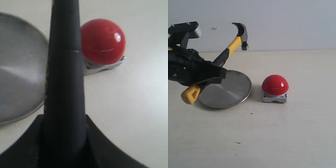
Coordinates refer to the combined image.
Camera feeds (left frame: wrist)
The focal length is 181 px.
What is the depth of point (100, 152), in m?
0.072
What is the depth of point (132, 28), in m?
0.422
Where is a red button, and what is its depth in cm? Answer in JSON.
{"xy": [102, 40], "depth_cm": 29.9}
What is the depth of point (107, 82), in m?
0.350
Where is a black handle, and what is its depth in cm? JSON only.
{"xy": [65, 71], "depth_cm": 9.7}
